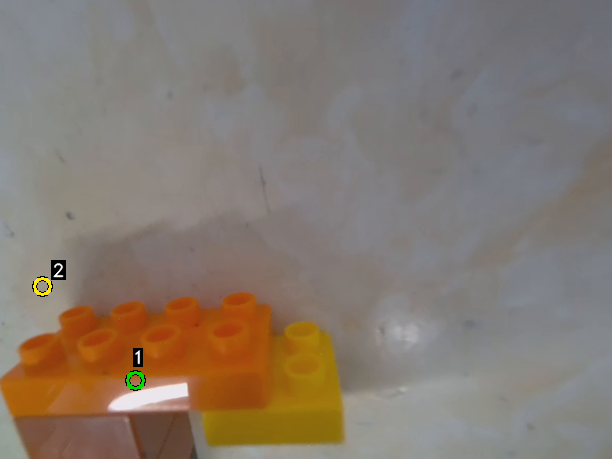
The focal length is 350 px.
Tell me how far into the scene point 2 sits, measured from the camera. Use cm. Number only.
9.4

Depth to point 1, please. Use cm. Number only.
6.8

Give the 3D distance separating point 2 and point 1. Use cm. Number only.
5.3

